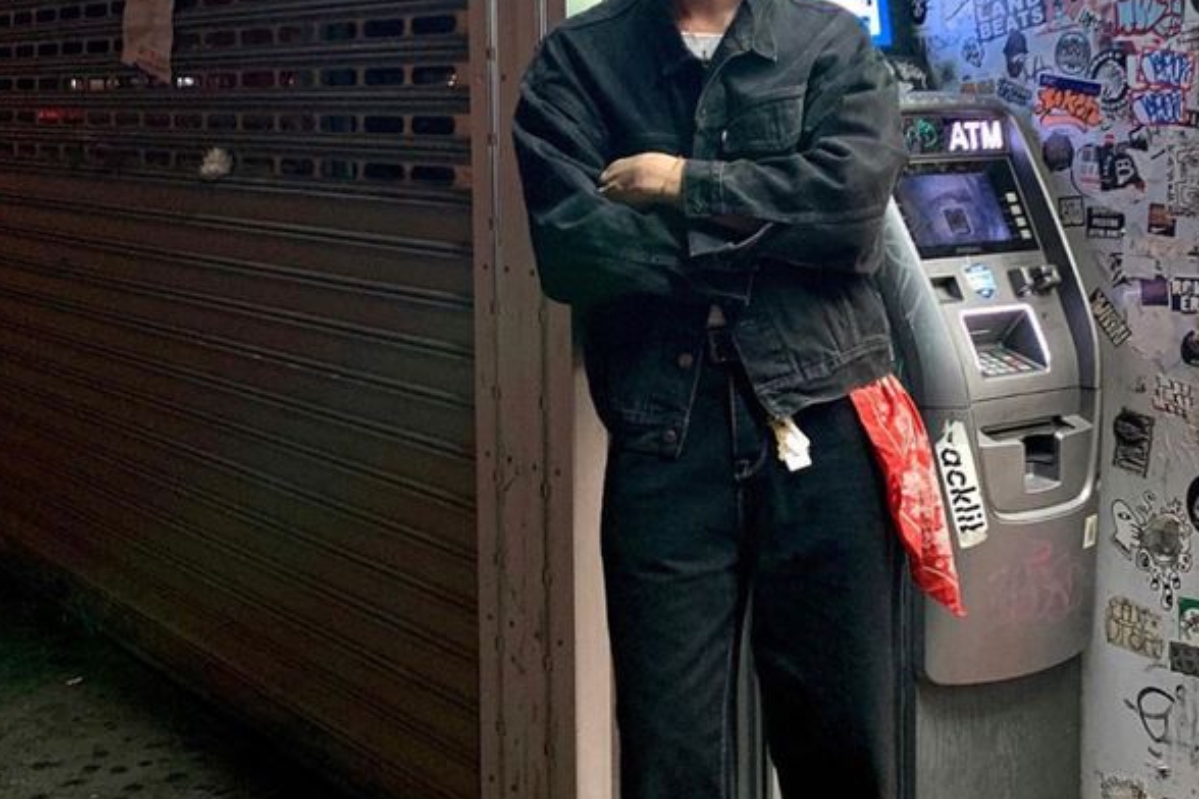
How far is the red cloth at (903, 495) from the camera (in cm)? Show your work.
Edges: (876, 379), (955, 615)
Actual span ≈ 37.9 cm
Apparent span = sqrt((955 - 876)^2 + (615 - 379)^2) = 249 px
Focal length ≈ 1870 px
Distance from the camera = focal length * actual span / apparent span = 1870 * 37.9 / 249 = 284.6 cm
